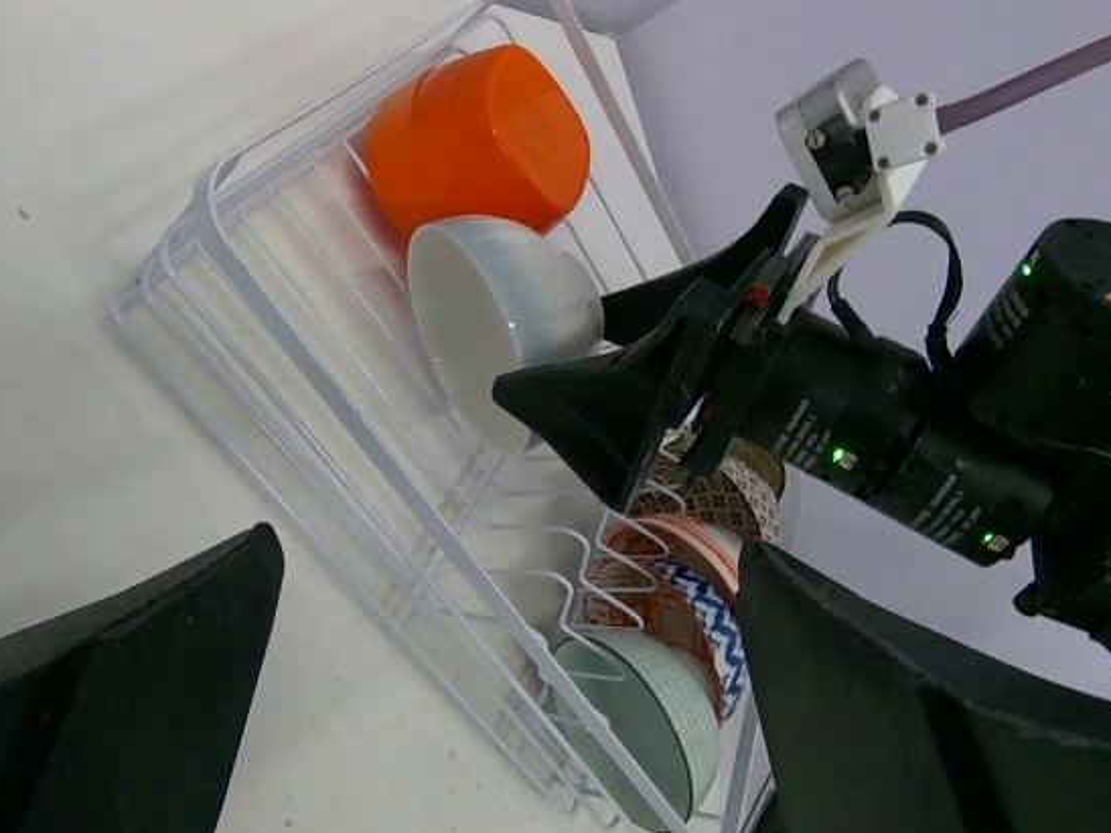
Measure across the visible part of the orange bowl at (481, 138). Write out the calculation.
Physical size ≈ 12.2 cm
Edge pixels: (376, 192), (579, 116)
Size in the image = √((579 - 376)² + (192 - 116)²) = 217 px
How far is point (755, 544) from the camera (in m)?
0.139
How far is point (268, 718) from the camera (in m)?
0.344
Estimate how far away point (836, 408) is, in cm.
28.6
